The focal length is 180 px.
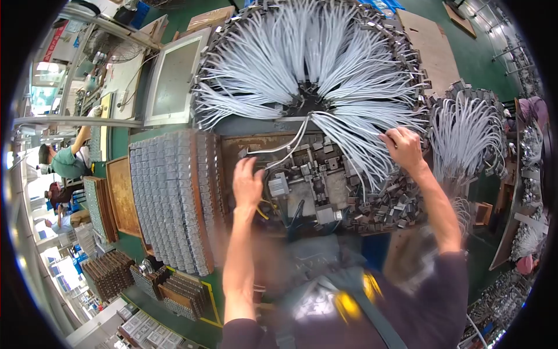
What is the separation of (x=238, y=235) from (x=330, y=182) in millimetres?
321

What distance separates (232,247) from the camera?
0.389 m

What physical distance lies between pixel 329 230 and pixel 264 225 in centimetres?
25.1

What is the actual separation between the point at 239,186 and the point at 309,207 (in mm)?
250

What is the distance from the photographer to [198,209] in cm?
50.9

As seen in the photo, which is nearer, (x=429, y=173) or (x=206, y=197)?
(x=429, y=173)

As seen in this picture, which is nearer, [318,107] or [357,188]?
[357,188]

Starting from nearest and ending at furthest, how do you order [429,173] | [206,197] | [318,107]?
[429,173] → [206,197] → [318,107]

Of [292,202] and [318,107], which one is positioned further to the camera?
[318,107]

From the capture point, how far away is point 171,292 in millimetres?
1411

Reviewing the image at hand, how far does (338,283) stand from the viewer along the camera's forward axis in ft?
0.987

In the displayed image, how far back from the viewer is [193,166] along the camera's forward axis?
499 millimetres

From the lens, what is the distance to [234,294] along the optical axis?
0.317 m

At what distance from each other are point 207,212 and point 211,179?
0.114 m

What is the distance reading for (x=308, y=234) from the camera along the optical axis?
2.079 feet

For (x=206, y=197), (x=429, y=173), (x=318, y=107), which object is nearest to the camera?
(x=429, y=173)

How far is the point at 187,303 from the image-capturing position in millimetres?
1390

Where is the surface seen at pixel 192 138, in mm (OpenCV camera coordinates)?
(-280, -106, 496)

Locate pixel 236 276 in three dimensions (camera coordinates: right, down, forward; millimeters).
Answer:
(-110, 242, 357)

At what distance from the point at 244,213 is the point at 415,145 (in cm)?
44.0

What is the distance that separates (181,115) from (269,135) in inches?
18.09

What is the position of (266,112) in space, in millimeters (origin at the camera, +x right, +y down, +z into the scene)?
(-54, -199, 573)

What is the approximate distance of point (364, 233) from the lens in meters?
0.617
